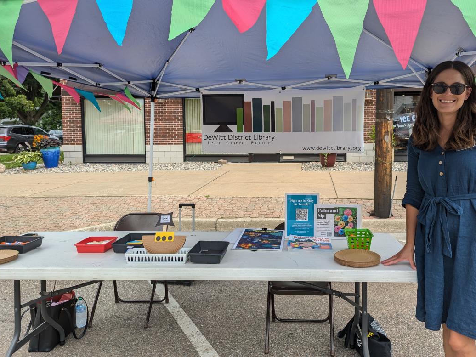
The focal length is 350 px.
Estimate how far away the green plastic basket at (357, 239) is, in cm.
253.1
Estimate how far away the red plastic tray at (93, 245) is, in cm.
255.7
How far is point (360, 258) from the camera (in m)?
2.291
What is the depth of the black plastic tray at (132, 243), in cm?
267.0
